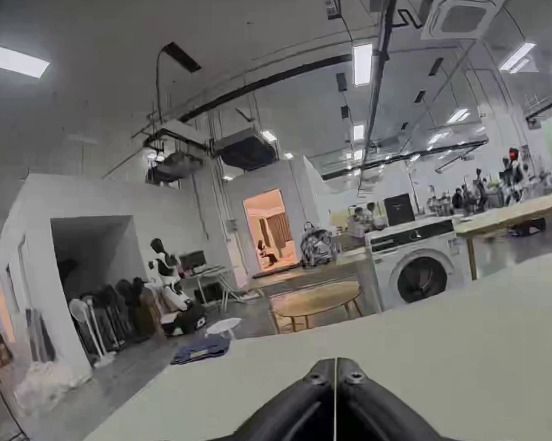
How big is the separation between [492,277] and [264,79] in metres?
4.416

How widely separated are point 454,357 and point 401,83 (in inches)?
361.51

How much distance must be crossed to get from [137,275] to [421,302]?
5.347 m

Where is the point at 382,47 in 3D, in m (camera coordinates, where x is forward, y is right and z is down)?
(3.278, 1.568, -2.986)

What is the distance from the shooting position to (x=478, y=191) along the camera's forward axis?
16.906ft

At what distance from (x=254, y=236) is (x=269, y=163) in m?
2.129

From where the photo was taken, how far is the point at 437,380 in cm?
40.8

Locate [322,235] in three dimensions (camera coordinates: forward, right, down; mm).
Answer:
(1812, 343, 108)

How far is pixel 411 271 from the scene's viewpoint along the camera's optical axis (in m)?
1.424

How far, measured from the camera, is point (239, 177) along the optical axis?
23.521ft

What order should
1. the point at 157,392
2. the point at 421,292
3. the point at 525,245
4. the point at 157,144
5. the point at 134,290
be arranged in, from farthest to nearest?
the point at 157,144, the point at 134,290, the point at 525,245, the point at 421,292, the point at 157,392

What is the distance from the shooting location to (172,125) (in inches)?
159.90

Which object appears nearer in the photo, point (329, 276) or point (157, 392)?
point (157, 392)

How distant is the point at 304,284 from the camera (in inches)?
66.66

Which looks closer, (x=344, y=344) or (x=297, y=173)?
(x=344, y=344)

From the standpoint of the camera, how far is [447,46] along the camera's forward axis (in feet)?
15.776

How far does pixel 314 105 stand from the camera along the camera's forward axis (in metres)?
8.013

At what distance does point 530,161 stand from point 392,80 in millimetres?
5023

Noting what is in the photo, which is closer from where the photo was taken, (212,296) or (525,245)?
(525,245)

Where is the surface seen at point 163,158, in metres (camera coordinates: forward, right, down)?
(5.771, -2.826, -1.574)

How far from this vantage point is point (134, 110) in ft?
18.987

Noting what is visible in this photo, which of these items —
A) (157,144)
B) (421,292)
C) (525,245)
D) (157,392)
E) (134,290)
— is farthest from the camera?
(157,144)

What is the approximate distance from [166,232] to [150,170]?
165.4cm
